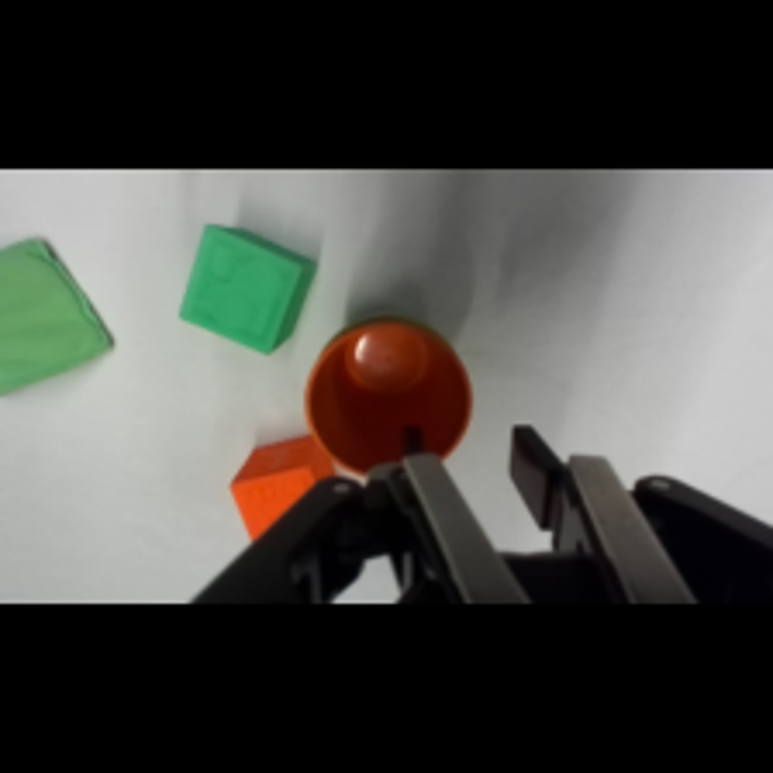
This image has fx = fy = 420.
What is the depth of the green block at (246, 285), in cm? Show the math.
True size ≈ 5.8 cm
Endpoints: (226, 337), (264, 241)
Size in the image = √((264 − 226)² + (337 − 241)²) = 103 px
Depth = focal length × true size / size in the image = 420 × 5.8 / 103 = 23.7 cm
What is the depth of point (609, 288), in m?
0.279
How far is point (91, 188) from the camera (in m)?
0.266
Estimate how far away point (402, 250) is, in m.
0.274
